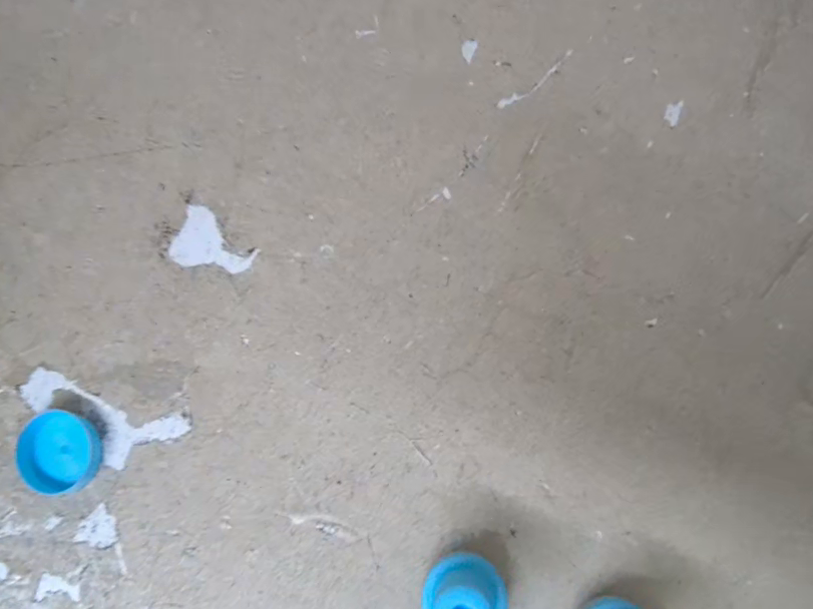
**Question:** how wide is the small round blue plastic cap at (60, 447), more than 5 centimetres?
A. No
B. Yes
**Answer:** A. No

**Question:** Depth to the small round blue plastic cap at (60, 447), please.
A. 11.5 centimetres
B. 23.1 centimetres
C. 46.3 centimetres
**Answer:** B. 23.1 centimetres

